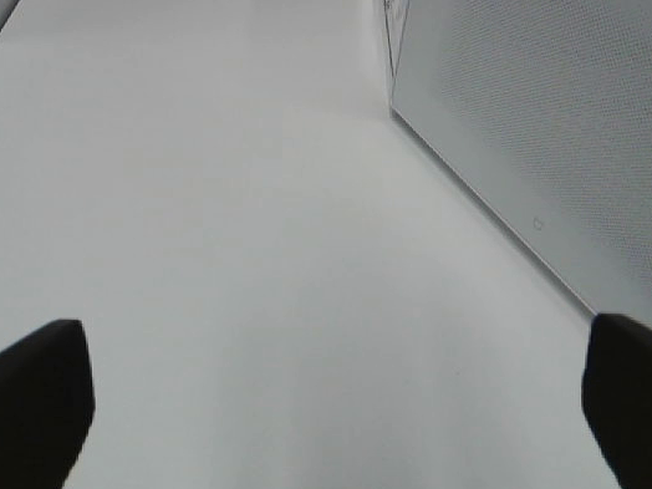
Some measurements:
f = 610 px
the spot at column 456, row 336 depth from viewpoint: 38.9 centimeters.
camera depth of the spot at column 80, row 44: 55.7 centimeters.
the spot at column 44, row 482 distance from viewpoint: 10.7 centimeters.
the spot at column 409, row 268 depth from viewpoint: 42.0 centimeters.
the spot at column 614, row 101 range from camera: 31.2 centimeters.
